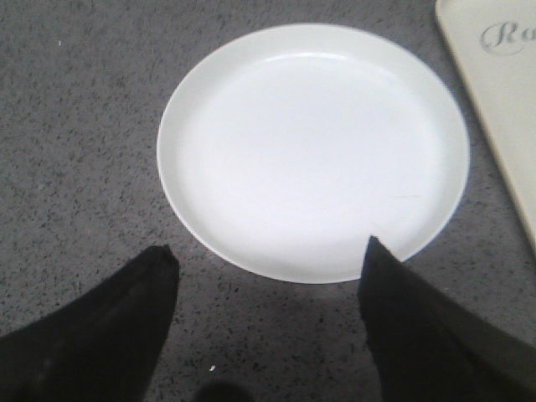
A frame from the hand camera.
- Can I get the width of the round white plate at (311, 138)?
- ~7.2 in.
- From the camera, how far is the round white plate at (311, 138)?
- ~10.7 in.
